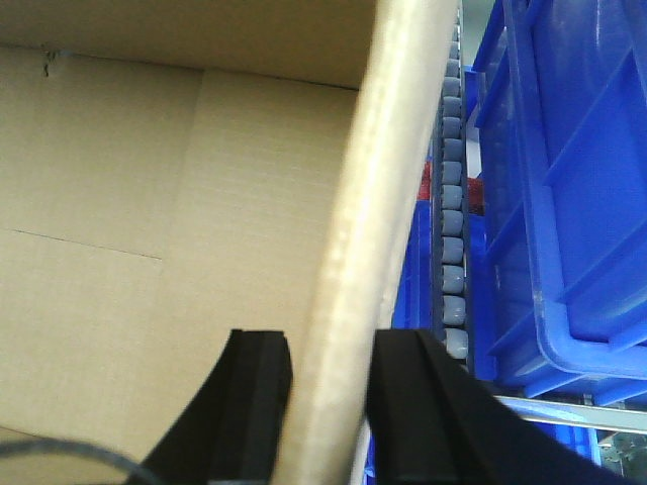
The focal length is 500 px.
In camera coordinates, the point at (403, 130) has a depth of 9.2 cm.
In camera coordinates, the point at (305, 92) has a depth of 32.1 cm.
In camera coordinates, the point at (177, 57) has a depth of 32.6 cm.
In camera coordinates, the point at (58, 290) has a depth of 33.3 cm.
